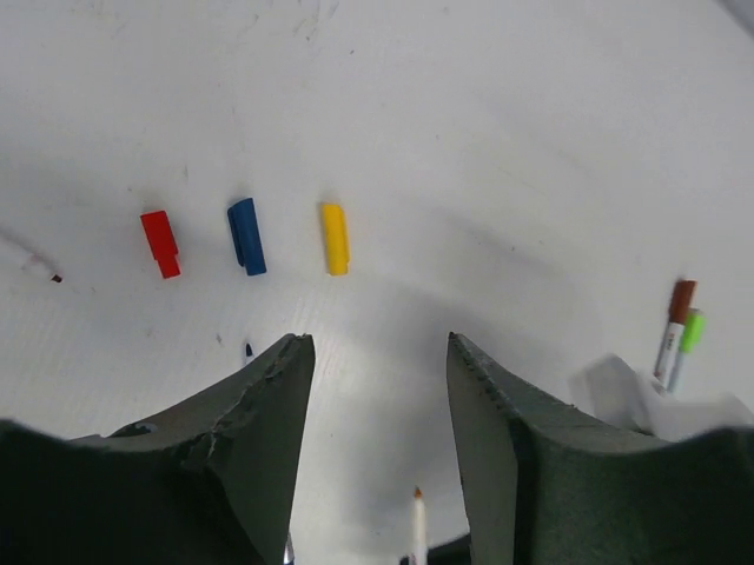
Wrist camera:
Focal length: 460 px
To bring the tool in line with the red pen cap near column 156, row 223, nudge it left.
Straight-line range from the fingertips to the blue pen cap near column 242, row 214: 0.134 m.
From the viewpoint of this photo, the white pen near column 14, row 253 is 0.213 m away.
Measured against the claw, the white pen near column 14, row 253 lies left.
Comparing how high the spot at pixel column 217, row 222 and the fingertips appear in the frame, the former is higher.
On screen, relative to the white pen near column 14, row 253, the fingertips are lower.
